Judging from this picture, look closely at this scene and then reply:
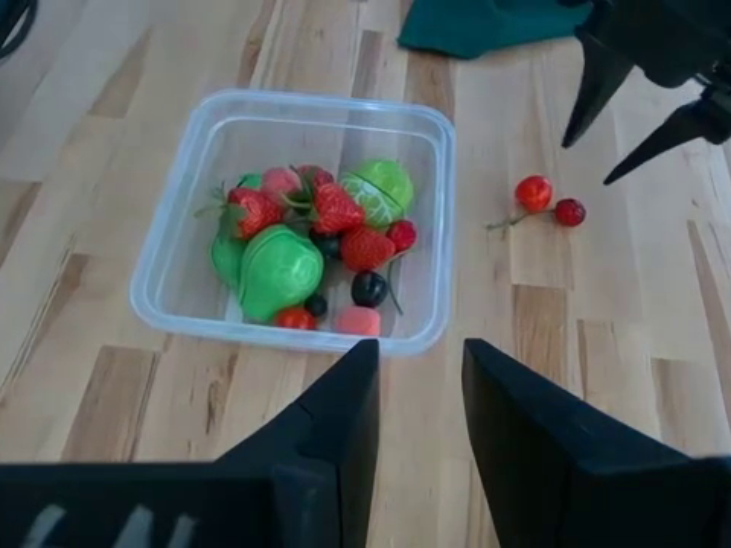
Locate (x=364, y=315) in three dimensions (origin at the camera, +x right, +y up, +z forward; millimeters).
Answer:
(0, -27, 319)

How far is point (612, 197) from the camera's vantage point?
0.38 m

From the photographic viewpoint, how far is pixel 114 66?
0.45 meters

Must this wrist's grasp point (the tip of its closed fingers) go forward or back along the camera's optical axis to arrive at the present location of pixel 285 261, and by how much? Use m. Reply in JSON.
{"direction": "forward", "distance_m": 0.199}

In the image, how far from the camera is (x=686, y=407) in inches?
12.10

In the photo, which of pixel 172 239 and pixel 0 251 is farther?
pixel 0 251

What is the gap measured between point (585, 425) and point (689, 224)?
1.247 feet

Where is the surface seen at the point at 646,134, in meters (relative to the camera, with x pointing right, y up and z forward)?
(0.239, 0.119, 0.412)

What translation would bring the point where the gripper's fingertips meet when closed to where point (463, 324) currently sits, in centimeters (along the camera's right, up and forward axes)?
(5.3, -1.5, 22.3)

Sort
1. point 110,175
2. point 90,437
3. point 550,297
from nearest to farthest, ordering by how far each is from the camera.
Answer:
point 90,437
point 550,297
point 110,175

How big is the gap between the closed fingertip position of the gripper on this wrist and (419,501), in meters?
0.21

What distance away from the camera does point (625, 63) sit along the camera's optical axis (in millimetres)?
266

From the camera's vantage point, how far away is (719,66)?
24.9 centimetres

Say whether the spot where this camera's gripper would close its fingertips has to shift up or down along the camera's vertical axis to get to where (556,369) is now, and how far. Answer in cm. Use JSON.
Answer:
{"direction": "down", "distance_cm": 4.3}

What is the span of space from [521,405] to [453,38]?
1.520ft

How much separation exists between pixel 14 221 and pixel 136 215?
0.294ft

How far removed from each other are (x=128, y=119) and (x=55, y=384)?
8.87 inches

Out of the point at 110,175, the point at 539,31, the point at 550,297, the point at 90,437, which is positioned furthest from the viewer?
the point at 539,31

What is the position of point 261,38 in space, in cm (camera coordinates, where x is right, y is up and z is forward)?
(-9.8, 22.2, 46.7)

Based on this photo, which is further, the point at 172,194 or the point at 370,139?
the point at 370,139

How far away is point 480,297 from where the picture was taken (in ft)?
1.12

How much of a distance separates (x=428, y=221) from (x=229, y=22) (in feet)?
0.97

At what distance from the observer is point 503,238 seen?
36.3 cm

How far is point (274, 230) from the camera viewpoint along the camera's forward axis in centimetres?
32.1

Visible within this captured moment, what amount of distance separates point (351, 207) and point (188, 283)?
12.5 cm

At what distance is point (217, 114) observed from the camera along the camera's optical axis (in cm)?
34.7

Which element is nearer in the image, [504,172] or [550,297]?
[550,297]
